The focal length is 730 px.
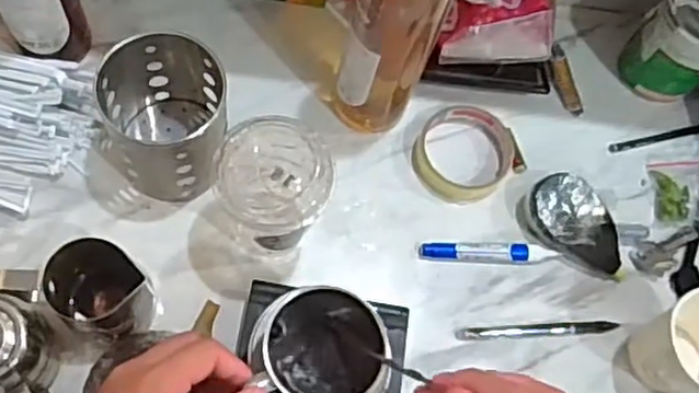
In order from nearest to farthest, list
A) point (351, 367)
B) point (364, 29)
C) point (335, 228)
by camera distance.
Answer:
point (351, 367) < point (364, 29) < point (335, 228)

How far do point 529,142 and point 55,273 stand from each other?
437 mm

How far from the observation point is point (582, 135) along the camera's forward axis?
0.716m

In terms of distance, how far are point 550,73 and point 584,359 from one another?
264 millimetres

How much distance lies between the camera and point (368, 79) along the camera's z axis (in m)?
0.601

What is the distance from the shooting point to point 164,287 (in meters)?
0.621

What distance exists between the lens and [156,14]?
69.8 cm

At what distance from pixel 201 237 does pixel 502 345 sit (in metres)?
0.273

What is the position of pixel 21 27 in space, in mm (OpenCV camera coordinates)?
(-288, -148, 603)

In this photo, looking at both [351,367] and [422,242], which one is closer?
[351,367]

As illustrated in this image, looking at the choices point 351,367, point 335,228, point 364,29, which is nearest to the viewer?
point 351,367

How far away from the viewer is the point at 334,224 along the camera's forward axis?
2.133 feet

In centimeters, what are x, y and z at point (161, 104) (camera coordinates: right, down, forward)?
(-17.6, -8.6, 66.1)

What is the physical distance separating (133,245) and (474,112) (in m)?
0.336

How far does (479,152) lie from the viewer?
69.0 cm

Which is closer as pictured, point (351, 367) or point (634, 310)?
point (351, 367)

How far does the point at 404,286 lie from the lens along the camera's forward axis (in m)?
0.651

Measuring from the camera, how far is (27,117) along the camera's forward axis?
0.613 m

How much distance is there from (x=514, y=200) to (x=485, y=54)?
13.5 cm

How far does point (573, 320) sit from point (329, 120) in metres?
0.275

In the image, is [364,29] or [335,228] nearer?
[364,29]

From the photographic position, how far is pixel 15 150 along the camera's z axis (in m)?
0.616

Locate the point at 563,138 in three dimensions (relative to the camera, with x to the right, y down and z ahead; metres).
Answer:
(0.196, -0.056, 0.710)
